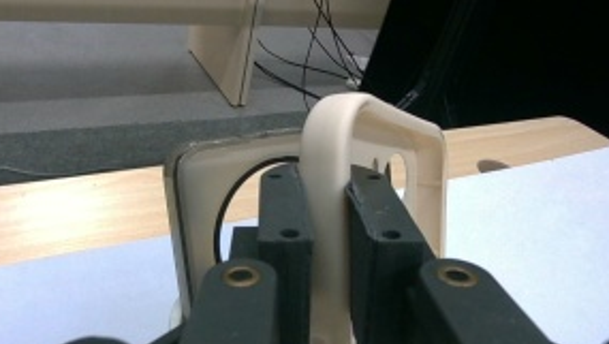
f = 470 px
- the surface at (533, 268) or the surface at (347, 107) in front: The surface at (347, 107)
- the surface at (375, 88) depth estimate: 1.588 metres
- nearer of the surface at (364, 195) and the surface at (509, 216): The surface at (364, 195)
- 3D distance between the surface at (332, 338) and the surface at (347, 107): 0.054 metres
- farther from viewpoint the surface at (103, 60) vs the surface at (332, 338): The surface at (103, 60)
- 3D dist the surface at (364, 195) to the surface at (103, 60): 2.031 metres
